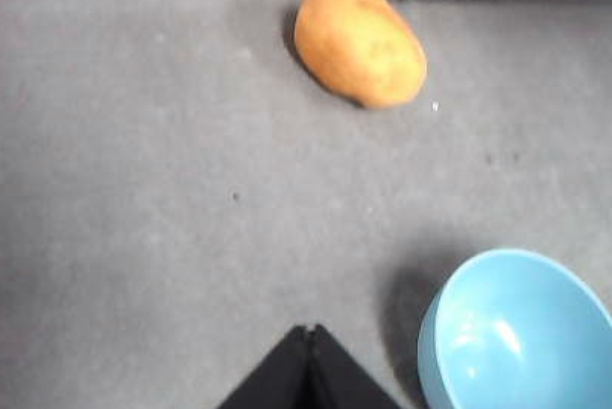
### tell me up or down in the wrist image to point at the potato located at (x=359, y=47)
Up

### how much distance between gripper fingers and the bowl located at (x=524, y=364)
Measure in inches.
12.5 inches

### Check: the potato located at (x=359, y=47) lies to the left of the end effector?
No

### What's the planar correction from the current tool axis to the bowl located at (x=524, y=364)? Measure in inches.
Right: 5.0 inches, down: 6.2 inches

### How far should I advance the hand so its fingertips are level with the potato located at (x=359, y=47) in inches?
12.7 inches

